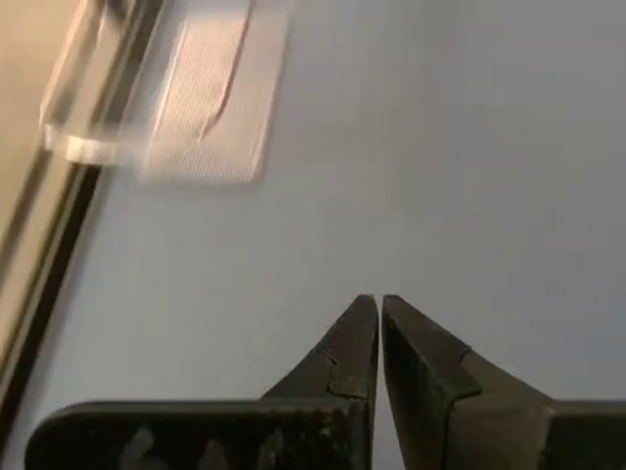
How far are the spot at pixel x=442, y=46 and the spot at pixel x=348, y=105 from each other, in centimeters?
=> The distance from the spot at pixel x=442, y=46 to the spot at pixel x=348, y=105 is 10cm.
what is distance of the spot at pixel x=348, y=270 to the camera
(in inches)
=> Along the camera's viewing axis, the spot at pixel x=348, y=270 is 13in out.
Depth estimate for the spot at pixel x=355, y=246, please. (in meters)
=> The z-distance from the camera to the spot at pixel x=355, y=246 is 0.33m.
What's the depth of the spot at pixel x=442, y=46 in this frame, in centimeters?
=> Looking through the camera, the spot at pixel x=442, y=46 is about 38cm away.
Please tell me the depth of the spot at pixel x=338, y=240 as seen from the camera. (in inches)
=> The spot at pixel x=338, y=240 sits 13in from the camera.
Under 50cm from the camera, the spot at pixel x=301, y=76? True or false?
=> true
